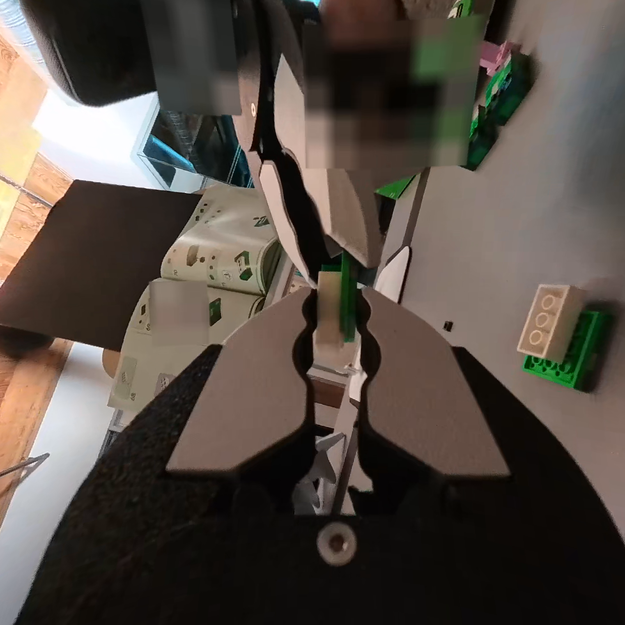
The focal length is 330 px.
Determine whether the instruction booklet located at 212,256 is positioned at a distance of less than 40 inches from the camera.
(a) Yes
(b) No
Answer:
a
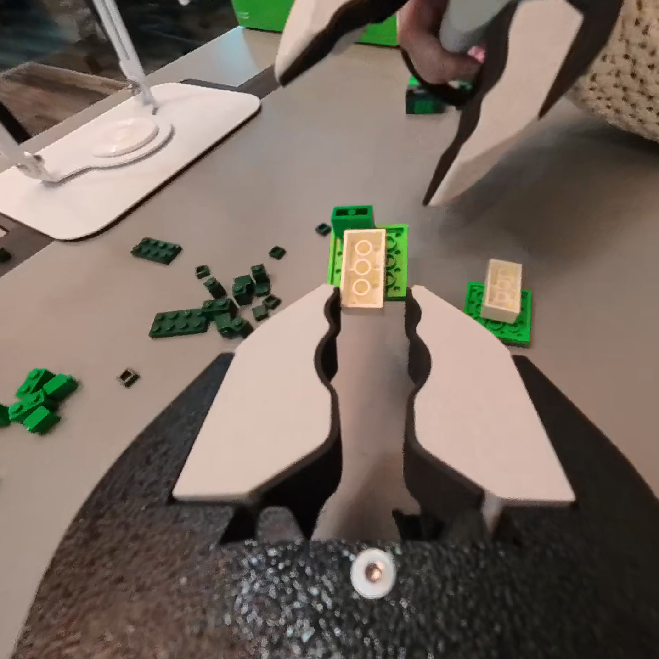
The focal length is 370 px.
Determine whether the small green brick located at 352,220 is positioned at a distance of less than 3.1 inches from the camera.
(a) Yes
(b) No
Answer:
b
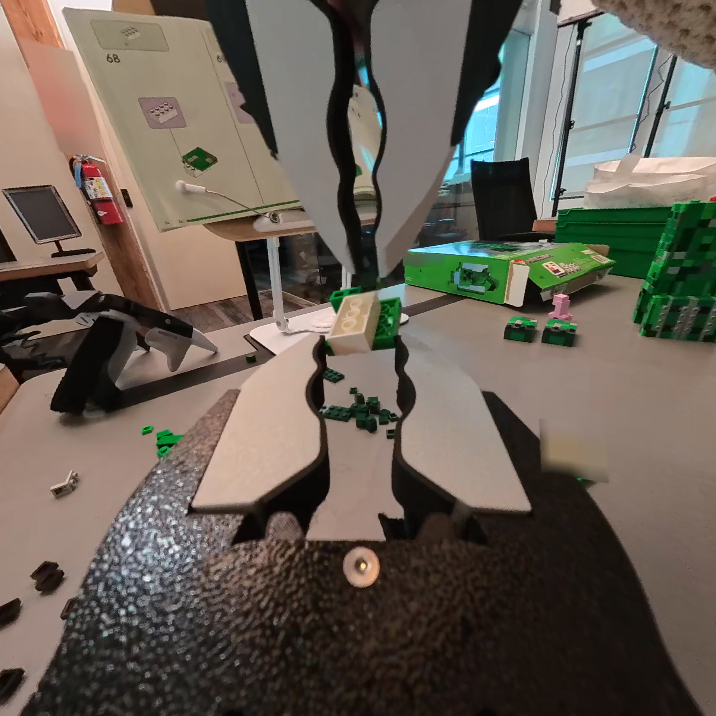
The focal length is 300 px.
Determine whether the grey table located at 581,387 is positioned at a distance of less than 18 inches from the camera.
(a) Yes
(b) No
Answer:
a
